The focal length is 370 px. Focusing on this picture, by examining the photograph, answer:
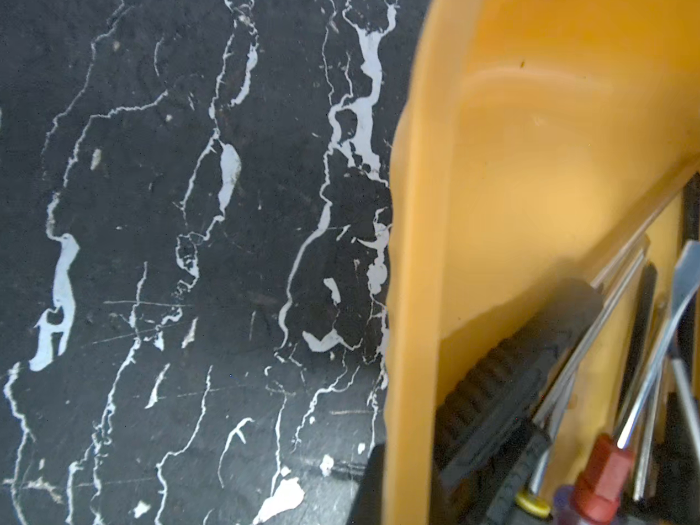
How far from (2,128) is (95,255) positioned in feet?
0.205

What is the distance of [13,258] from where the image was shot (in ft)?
0.567

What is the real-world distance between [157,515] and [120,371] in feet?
0.184

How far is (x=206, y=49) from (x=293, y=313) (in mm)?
113

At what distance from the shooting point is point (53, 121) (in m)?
0.174

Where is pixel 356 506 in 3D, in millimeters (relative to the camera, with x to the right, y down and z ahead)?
(2, 45, 75)

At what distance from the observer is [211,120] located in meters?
0.168

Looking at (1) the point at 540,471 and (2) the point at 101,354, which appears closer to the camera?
(1) the point at 540,471

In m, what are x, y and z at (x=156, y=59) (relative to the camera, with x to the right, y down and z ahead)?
(-0.080, -0.081, 0.171)

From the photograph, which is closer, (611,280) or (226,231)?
(611,280)

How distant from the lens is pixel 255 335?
6.42 inches

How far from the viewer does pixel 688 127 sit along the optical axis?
13.0cm

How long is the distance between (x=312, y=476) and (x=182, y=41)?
0.595 feet

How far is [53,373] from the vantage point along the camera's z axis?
0.170 meters

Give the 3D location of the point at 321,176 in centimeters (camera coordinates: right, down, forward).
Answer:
(-1.1, -3.5, 16.3)

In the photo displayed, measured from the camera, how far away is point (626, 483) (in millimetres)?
126

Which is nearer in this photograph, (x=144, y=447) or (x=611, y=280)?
(x=611, y=280)

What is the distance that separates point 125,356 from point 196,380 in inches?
1.17

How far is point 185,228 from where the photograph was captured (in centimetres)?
16.7

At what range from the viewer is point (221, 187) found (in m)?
0.167

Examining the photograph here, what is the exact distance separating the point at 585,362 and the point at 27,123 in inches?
9.70
